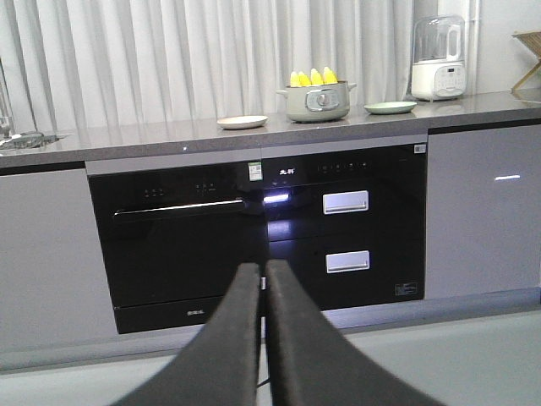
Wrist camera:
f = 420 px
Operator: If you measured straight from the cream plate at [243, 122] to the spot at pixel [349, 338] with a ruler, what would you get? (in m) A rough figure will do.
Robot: roughly 0.91 m
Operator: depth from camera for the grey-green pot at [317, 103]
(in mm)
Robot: Around 1476 mm.
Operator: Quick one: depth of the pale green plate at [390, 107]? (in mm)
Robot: I'd estimate 1557 mm.
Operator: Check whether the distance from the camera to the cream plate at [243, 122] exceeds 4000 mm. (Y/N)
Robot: N
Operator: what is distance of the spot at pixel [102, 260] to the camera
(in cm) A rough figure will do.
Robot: Close to 147 cm.
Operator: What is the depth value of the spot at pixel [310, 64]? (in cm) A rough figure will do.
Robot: About 195 cm from the camera.
